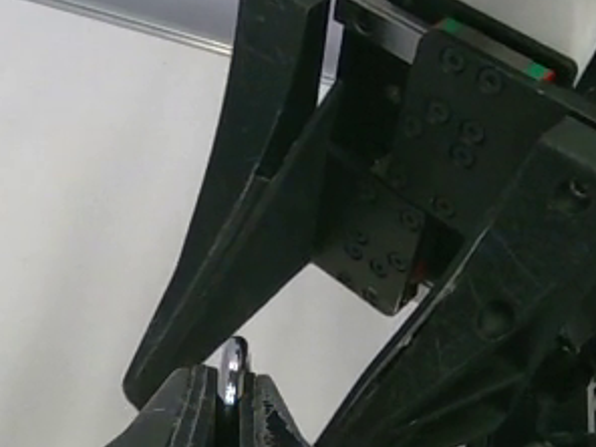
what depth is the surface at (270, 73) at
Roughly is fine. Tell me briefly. Somewhere near 20 centimeters.
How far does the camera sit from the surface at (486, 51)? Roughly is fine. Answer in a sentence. Its depth is about 18 centimeters.
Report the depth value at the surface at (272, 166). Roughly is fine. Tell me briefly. About 21 centimeters.
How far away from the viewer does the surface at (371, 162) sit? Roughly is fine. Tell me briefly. Depth: 23 centimeters.
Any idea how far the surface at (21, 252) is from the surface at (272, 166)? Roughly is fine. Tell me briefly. Best guess: 38 centimeters.
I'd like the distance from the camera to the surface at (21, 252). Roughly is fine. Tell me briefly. Around 54 centimeters.
